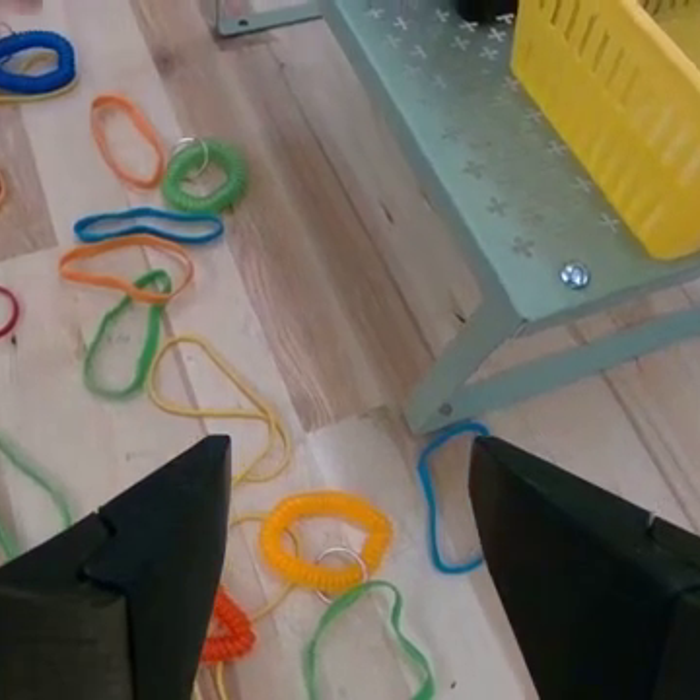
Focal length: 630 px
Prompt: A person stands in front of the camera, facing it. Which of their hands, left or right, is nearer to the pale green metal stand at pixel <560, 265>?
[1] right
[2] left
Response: 2

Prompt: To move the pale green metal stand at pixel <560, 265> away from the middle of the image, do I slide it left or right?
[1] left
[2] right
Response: 2

